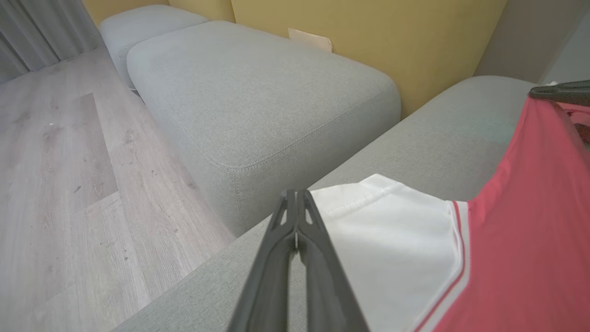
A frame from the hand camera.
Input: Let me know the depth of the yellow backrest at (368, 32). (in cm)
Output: 64.9 centimetres.
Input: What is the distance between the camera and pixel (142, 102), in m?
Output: 1.390 metres.
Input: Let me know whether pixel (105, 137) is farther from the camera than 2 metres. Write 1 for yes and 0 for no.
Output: 0
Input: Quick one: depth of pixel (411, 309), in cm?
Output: 20.1 centimetres.
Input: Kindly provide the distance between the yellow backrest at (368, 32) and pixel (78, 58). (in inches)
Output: 119.8 inches.
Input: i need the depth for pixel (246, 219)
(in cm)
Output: 47.2 centimetres.
